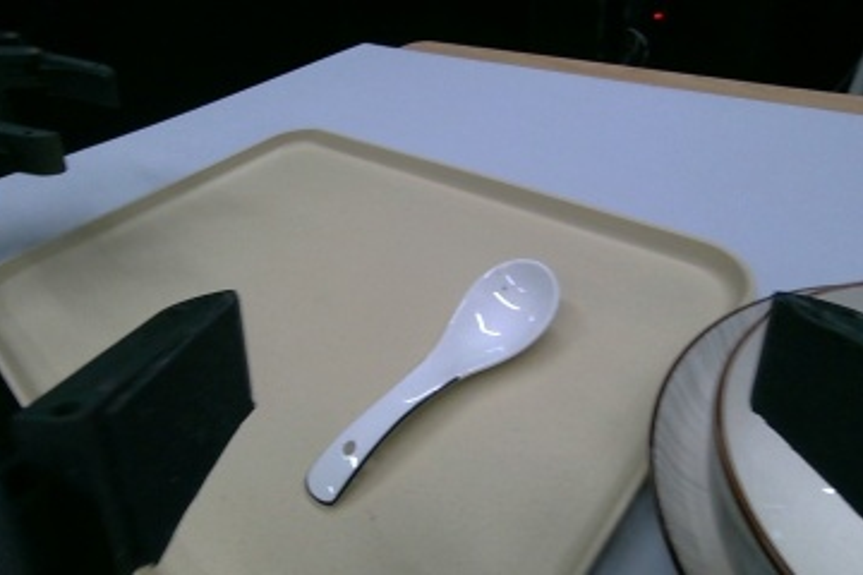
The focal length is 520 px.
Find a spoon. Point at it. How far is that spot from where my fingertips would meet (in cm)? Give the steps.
Where the fingertips would meet: at (493, 317), depth ≈ 11.2 cm
Spoon: at (449, 370), depth ≈ 22.7 cm
Ahead = object depth − fingertip depth = 22.7 − 11.2 = 11.5 cm
Right of the fingertips ≈ -1.0 cm
Down from the fingertips ≈ 3.0 cm
Total distance = √(ahead² + right² + down²) = √(11.5² + (-1.0)² + 3.0²) = 11.9 cm
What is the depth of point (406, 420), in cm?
21.4
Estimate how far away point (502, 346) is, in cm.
23.2
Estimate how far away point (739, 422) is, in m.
0.126
